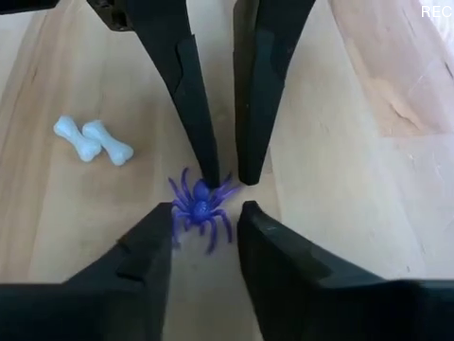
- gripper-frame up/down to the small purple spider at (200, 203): 0.8 cm up.
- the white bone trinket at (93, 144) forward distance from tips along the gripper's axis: 1.8 cm.
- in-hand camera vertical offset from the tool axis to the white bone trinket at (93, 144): 2.3 cm up.
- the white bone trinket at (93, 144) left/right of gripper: Left.
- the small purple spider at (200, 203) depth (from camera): 10.7 cm.
